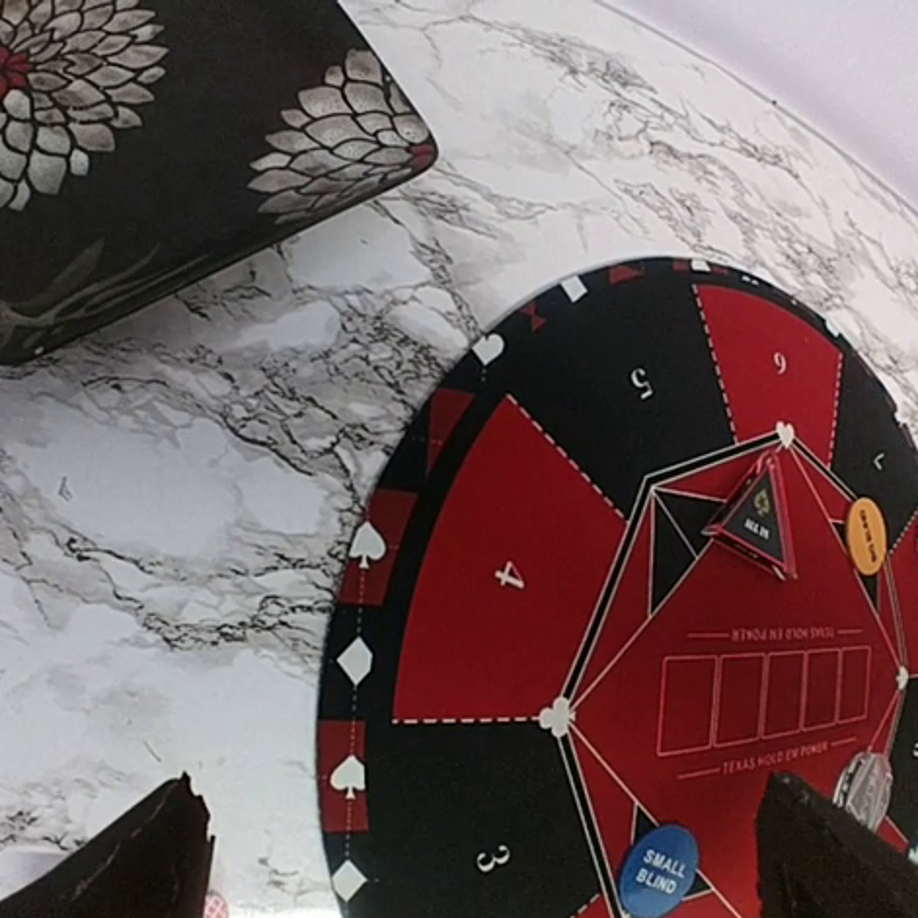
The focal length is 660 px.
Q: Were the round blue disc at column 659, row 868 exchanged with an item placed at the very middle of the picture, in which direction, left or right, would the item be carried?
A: right
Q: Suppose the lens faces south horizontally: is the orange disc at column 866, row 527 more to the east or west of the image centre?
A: west
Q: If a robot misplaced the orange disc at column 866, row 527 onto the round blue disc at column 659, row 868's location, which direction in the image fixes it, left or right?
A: right
